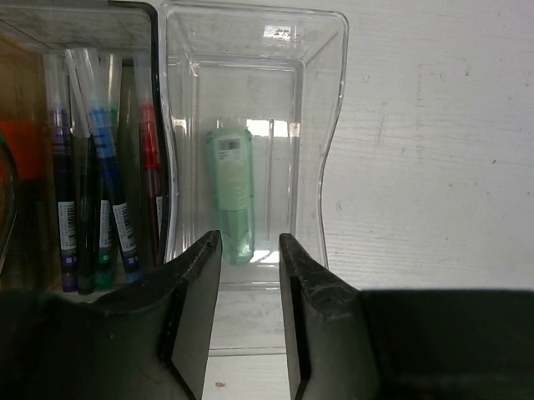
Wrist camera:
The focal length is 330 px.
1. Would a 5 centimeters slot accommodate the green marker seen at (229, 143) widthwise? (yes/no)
yes
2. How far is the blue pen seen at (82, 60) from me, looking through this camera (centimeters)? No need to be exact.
16 centimeters
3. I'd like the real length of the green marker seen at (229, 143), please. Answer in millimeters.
86 millimeters
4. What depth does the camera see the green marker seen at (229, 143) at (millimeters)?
196 millimeters
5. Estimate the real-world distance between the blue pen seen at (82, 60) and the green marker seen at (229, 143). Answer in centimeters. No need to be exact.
9 centimeters
